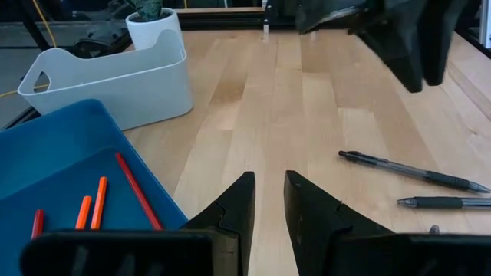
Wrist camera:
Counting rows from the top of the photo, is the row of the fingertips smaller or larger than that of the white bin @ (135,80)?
larger
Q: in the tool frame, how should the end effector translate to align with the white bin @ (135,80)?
145 millimetres to the left and 22 millimetres up
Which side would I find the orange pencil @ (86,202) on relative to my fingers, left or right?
left
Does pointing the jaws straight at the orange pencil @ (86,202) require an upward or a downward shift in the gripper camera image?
down
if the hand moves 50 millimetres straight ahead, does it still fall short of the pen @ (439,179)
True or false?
true
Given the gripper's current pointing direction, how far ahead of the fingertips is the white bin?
~205 millimetres
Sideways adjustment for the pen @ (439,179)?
184 millimetres to the right
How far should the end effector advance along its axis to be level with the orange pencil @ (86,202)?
~113 millimetres
